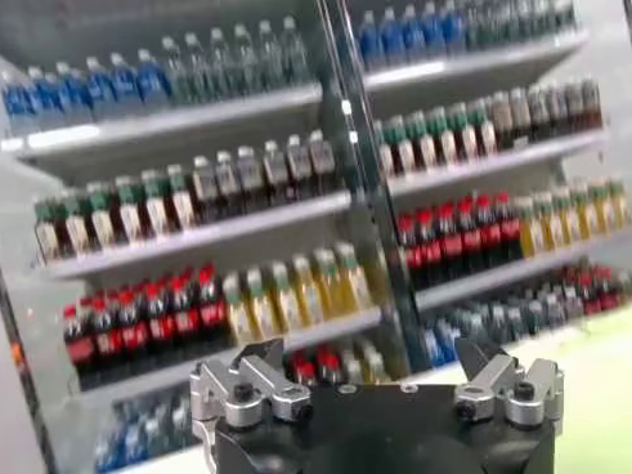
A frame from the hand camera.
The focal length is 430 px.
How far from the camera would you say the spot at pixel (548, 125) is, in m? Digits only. 1.40
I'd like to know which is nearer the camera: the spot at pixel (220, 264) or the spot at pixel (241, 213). spot at pixel (241, 213)
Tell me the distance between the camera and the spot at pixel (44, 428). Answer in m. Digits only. 1.09
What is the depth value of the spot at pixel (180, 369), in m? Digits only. 1.17
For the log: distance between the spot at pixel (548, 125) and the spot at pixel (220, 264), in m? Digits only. 1.23
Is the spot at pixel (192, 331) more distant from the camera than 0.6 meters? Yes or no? Yes.
